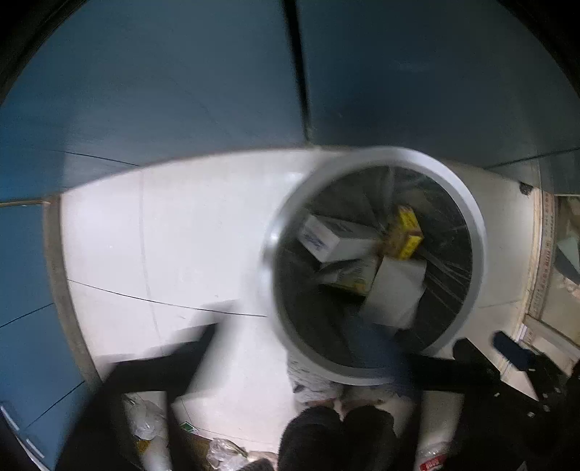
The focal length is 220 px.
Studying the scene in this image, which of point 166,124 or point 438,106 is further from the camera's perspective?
point 166,124

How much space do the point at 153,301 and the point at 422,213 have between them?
695mm

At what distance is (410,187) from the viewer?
9.49 inches

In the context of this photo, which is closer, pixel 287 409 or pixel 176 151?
pixel 176 151

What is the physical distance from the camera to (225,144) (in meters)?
0.35

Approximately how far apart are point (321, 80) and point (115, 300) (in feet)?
2.80

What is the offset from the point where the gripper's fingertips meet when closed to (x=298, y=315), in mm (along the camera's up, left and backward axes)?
(-45, -9, -116)

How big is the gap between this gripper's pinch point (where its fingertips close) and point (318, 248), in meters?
0.13

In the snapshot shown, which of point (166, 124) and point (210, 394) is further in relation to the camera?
point (210, 394)

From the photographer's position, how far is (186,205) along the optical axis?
1.654 feet

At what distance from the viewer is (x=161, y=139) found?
0.27 m

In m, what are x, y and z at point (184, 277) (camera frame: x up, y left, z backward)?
(-0.083, 0.281, -0.531)

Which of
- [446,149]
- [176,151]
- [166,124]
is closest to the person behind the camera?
[166,124]

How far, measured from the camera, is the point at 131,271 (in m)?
0.56

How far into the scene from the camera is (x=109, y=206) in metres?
0.54

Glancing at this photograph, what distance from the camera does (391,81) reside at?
13.5cm

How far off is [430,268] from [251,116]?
0.32 metres

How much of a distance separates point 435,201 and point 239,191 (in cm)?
39.7

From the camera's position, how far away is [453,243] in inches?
8.97

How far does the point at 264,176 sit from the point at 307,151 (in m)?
0.11

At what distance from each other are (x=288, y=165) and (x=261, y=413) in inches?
28.99

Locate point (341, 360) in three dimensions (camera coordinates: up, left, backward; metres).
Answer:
(-0.130, -0.056, -0.222)

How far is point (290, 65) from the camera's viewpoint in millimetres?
129

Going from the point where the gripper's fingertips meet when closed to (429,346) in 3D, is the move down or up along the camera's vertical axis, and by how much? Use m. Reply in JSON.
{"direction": "down", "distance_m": 0.084}

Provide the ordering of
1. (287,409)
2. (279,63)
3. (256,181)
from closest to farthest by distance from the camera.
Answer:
(279,63) → (256,181) → (287,409)

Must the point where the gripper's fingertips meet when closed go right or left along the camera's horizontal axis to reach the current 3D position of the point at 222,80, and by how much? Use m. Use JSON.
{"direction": "left", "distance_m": 0.060}

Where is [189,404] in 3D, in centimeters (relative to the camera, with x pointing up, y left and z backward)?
(-59.6, 38.1, -60.5)
